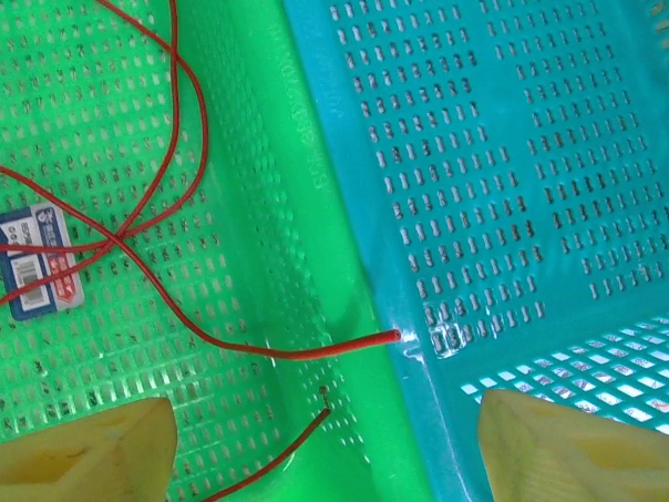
**Question:** Sorting the image centre and the blue basket at pixel (495, 121) by x ascending, which comes first, the object or the centre?
**Answer:** the centre

**Question:** Compared with the spot now at the image centre, does the small tag at pixel (38, 224) slip out of the picture earlier or later when the camera turns left?
**Answer:** later

**Question:** Drag the small tag at pixel (38, 224) horizontally toward the nearest side edge of the frame. Which of its sides is at the front, left or right?
**Answer:** left

